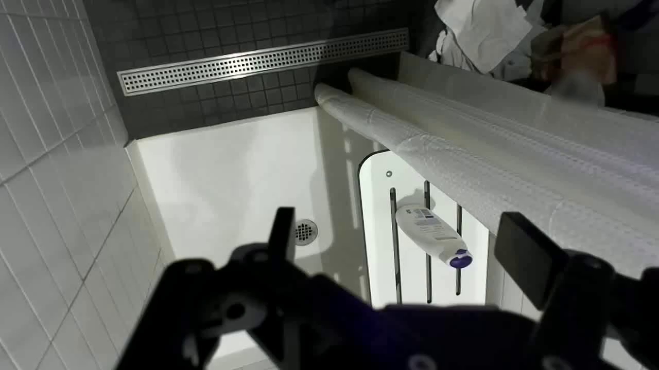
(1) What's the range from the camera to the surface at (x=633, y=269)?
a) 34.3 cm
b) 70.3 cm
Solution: a)
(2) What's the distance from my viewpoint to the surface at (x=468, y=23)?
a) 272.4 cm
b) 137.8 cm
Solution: b)
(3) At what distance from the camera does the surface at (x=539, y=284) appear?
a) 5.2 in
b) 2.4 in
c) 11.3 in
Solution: a)
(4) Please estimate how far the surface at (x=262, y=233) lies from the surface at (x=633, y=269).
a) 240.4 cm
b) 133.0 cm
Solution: b)
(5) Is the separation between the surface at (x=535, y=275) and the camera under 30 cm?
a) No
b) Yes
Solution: b)
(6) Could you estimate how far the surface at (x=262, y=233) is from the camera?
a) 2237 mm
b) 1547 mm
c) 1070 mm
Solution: b)
